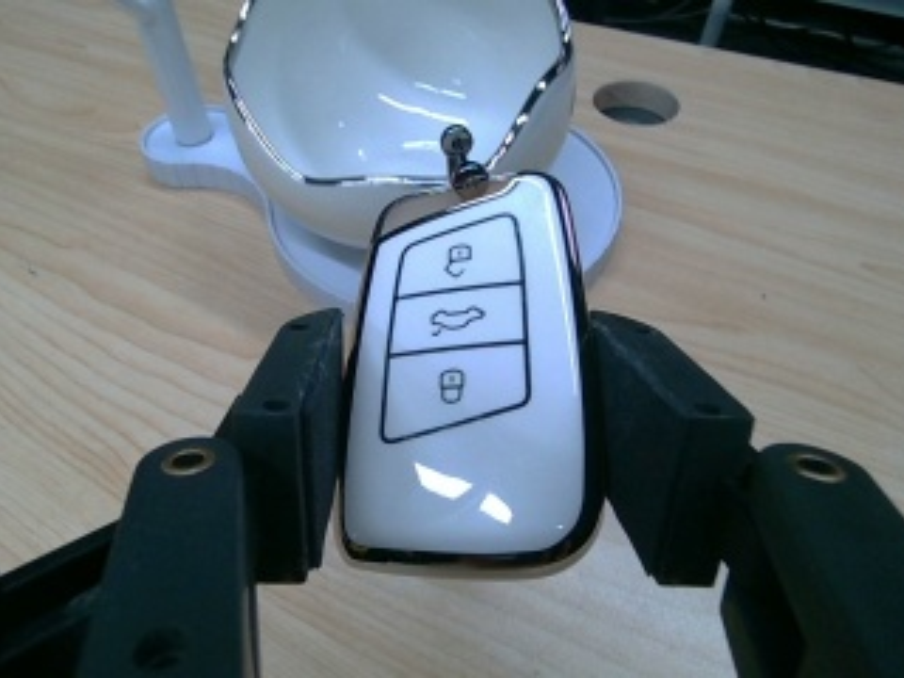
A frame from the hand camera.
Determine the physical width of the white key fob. 3.6 centimeters.
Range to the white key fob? 8.6 centimeters.
